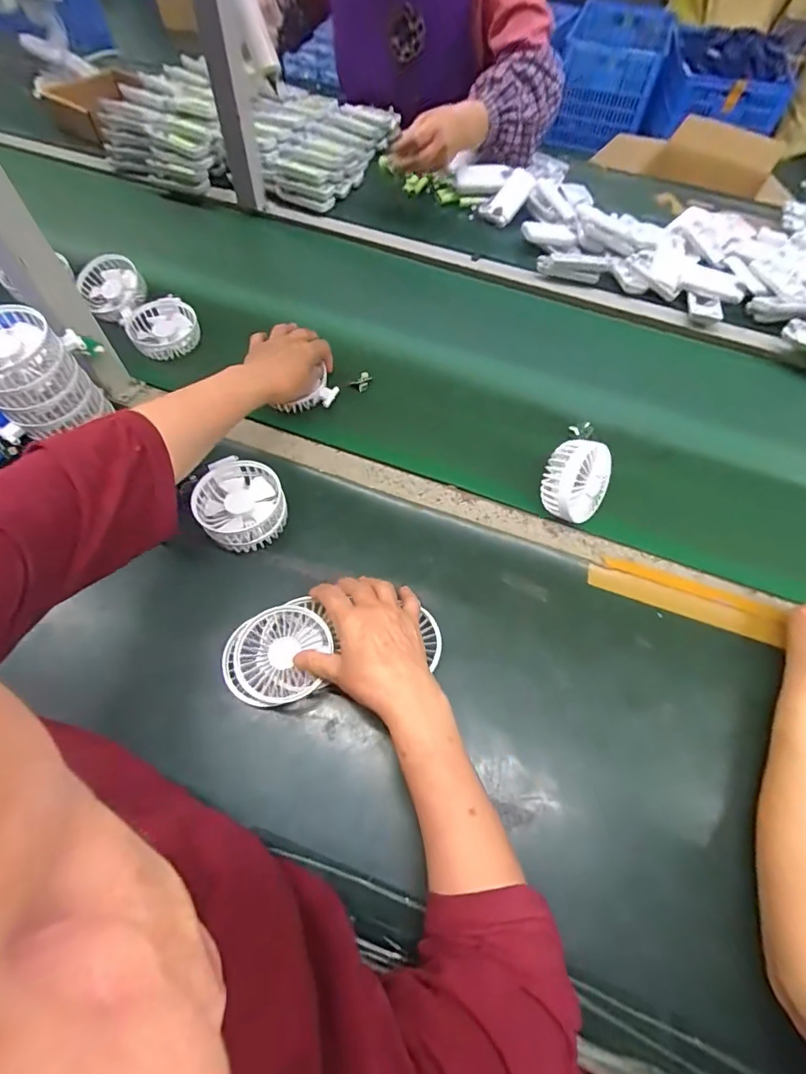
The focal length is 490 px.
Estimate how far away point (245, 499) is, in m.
0.512
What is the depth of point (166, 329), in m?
0.656
